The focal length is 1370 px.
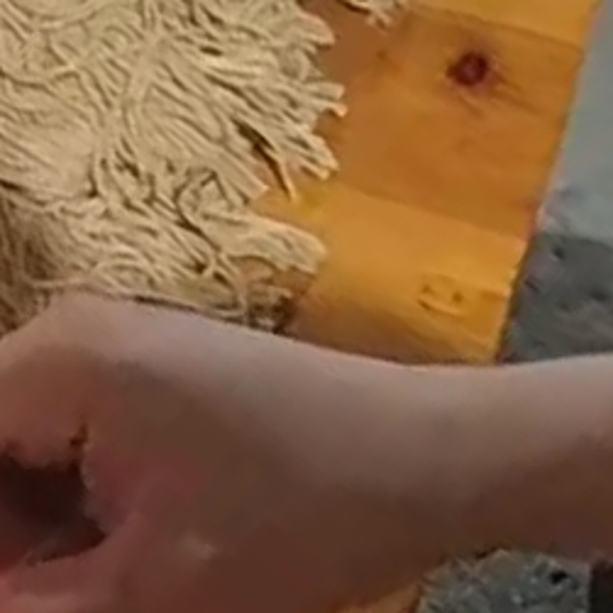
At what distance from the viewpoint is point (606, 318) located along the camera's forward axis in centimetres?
128.6

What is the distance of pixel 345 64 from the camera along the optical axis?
49.2cm

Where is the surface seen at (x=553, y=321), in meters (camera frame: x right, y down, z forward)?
(0.221, 0.011, 1.292)

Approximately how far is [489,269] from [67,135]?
0.14 meters

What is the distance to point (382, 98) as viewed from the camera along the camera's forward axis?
19.20 inches

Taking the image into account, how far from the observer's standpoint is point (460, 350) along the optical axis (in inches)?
17.48

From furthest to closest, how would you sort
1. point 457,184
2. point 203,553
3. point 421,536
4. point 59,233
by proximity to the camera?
point 457,184, point 59,233, point 421,536, point 203,553

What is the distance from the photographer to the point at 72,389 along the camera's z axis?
24.1 cm

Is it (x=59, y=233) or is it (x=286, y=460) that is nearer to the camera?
(x=286, y=460)

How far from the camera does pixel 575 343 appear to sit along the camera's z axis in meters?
1.28

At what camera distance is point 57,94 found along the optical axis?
429 mm

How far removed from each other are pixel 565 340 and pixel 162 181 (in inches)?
35.24

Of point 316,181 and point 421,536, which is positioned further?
point 316,181

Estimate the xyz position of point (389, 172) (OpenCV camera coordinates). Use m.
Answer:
(0.029, -0.046, 0.476)

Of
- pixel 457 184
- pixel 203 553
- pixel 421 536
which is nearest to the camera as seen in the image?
pixel 203 553

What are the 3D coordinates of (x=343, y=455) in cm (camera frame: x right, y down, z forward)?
(0.6, 2.7, 25.7)

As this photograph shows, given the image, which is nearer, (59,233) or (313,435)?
(313,435)

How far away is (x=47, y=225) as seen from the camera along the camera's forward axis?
1.399ft

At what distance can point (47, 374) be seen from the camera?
241 millimetres

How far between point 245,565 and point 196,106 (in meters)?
0.22

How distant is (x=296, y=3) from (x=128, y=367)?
0.929 feet

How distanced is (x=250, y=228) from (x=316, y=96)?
6.3cm

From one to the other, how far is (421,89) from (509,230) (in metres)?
0.06
